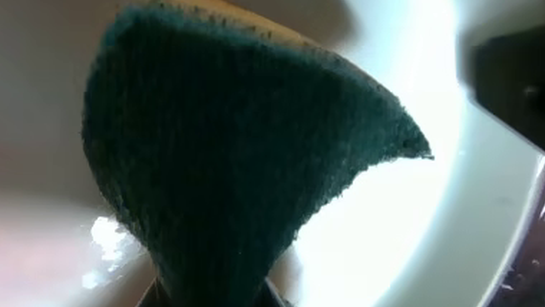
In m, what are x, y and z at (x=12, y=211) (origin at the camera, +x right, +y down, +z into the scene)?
(-0.058, 0.013, 0.097)

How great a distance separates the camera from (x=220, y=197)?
0.228 ft

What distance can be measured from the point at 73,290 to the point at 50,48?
0.195 ft

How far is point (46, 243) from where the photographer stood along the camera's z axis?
0.10 meters

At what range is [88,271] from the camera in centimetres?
10.8

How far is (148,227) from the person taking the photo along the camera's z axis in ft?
0.23

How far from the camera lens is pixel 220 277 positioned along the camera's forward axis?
0.238 ft

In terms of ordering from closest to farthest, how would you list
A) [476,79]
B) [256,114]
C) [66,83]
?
[256,114]
[66,83]
[476,79]

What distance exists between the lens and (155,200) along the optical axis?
2.77 inches

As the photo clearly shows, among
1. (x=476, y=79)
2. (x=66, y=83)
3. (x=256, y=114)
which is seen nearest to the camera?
(x=256, y=114)

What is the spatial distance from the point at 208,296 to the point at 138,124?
29 mm

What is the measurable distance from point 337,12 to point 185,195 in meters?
0.06

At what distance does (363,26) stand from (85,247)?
83 millimetres

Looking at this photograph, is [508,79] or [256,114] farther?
[508,79]

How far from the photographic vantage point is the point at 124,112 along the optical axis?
6.7 cm

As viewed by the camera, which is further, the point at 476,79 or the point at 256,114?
the point at 476,79

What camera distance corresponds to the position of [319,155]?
7.5 cm

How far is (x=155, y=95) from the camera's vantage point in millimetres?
66

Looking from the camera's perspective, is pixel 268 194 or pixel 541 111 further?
pixel 541 111

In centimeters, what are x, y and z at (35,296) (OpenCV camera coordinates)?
(-5.8, 3.5, 10.9)

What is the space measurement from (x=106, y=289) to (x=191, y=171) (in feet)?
0.20

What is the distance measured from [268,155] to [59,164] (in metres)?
0.05

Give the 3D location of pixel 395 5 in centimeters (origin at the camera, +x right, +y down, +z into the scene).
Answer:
(2.8, -3.4, 10.9)
